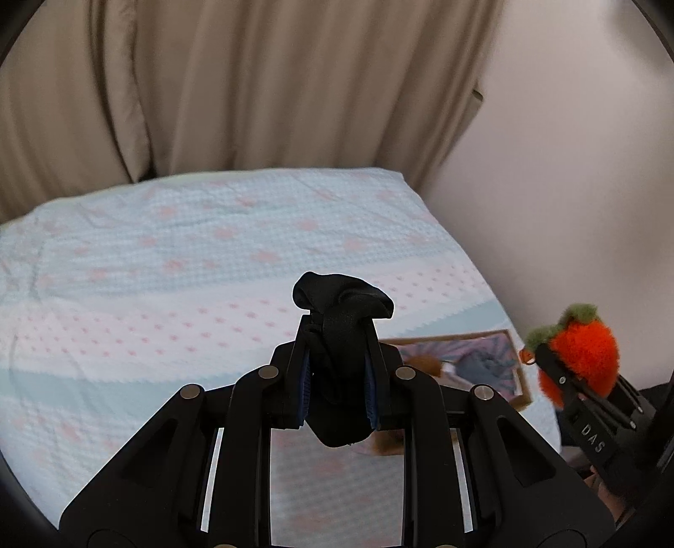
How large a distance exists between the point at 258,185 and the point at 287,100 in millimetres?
265

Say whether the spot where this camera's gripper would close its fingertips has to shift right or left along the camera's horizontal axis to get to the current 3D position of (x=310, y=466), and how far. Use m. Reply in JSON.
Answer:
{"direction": "left", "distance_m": 0.040}

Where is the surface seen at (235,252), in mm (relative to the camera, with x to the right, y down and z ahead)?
(-222, -21, 540)

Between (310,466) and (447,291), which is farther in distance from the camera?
(447,291)

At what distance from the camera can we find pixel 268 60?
20.02 inches

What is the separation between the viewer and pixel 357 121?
739 millimetres

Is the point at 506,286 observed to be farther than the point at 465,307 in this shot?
Yes

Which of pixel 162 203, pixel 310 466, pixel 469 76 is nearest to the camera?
pixel 310 466

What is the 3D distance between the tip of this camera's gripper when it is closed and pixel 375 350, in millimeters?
38

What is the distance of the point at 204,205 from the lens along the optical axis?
56.6 cm

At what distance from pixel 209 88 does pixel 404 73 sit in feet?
1.84

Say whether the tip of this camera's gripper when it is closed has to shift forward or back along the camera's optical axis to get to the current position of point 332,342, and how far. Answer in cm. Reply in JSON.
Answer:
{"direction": "back", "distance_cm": 2.4}

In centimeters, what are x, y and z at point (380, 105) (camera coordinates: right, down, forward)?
(13.8, -49.4, 70.5)

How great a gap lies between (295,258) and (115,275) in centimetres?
42.1

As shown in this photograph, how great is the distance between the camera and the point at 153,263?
46.0 centimetres

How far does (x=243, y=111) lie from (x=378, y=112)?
0.42m

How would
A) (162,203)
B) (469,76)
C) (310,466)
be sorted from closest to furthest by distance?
1. (310,466)
2. (162,203)
3. (469,76)

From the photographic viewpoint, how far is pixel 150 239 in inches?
19.22

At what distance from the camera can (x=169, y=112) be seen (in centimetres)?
50.8

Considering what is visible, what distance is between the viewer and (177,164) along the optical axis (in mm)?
597

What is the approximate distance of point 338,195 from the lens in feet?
2.35

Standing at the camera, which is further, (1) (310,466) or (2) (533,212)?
(2) (533,212)

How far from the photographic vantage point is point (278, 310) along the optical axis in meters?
0.48

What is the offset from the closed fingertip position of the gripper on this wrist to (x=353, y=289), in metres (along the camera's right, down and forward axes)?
(0.009, -0.020, 0.004)

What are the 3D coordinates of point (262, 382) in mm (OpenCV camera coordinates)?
(-24, 38, 73)

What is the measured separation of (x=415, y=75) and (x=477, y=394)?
2.966 ft

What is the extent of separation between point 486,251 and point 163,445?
0.91 meters
